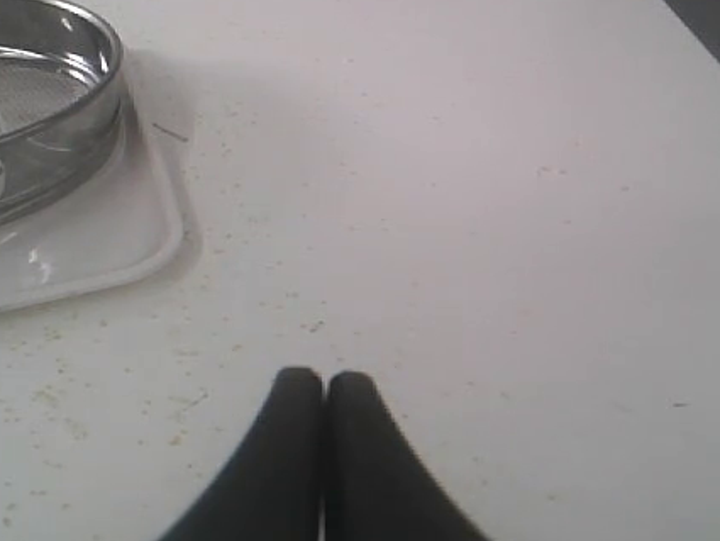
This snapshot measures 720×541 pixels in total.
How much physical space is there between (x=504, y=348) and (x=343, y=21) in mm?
325

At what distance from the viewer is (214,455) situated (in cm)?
30.5

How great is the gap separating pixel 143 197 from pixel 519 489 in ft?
0.770

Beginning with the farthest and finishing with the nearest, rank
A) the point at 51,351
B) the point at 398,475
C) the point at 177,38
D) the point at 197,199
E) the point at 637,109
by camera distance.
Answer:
the point at 177,38
the point at 637,109
the point at 197,199
the point at 51,351
the point at 398,475

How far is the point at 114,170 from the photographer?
0.434 m

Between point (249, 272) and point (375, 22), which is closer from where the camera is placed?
point (249, 272)

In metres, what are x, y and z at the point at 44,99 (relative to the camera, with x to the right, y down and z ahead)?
(-0.186, -0.101, 0.481)

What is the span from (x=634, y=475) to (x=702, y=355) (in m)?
0.069

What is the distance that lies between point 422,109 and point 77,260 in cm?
21.8

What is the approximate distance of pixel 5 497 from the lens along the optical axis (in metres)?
0.292

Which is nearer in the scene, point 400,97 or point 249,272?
point 249,272

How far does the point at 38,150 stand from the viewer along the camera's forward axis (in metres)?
0.376

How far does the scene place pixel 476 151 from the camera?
45.4 centimetres

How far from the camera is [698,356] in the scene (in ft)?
1.118

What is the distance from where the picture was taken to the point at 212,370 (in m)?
0.335

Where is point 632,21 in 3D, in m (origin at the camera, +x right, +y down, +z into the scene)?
(0.187, -0.171, 0.574)

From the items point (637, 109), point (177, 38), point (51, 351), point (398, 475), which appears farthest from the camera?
point (177, 38)

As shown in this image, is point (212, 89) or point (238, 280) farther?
point (212, 89)

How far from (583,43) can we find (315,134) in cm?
20.4

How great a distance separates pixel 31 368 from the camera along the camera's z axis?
33.8 cm

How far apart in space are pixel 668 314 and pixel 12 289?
283mm

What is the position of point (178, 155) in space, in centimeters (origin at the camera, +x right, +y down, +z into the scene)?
(-10.0, -6.4, 45.4)

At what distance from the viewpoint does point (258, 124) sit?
1.568 ft
